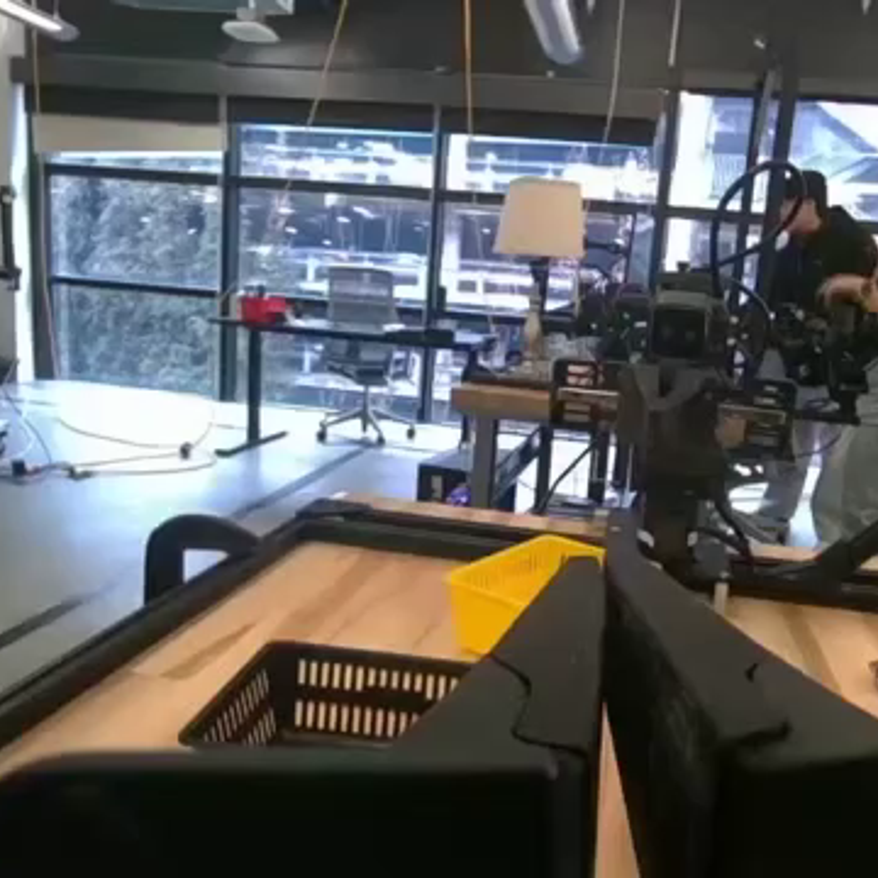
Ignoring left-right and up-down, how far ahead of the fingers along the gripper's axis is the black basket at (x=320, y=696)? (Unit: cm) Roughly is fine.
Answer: 28 centimetres
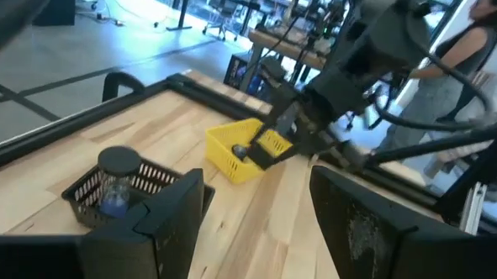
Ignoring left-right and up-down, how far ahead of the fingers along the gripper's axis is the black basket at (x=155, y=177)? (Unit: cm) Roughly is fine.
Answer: 25 centimetres
